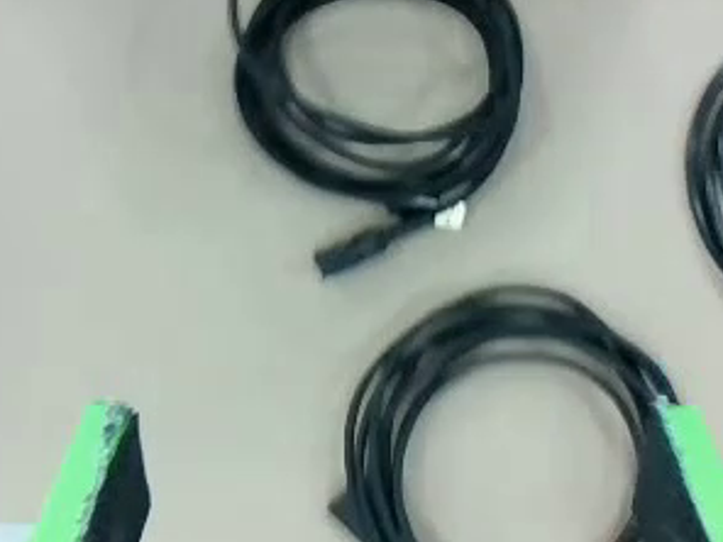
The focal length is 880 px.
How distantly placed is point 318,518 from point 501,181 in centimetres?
17.4

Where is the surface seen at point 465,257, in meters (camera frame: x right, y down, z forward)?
(0.047, -0.006, 0.397)

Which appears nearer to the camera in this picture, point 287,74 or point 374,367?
point 374,367

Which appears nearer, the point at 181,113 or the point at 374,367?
the point at 374,367

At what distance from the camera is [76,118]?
0.408 meters

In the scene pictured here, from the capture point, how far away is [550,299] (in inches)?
15.37

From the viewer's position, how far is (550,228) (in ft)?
1.303

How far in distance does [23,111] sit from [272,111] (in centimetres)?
12.8

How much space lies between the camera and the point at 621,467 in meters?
0.385

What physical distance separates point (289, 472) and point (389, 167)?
0.144 meters

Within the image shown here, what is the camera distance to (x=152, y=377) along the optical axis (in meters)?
0.395

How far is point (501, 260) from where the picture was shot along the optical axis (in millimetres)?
396

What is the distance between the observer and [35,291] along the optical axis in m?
0.400

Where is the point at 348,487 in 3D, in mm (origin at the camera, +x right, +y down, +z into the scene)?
(-6, 94, 375)

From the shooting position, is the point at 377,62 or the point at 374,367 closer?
the point at 374,367

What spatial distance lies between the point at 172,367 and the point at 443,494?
0.136 metres

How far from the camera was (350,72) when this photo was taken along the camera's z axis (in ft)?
1.333

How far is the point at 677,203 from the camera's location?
39.7 centimetres

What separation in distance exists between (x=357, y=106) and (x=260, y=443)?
0.161m

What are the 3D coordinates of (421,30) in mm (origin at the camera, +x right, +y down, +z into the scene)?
(28, -114, 407)

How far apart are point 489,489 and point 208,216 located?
7.03 inches
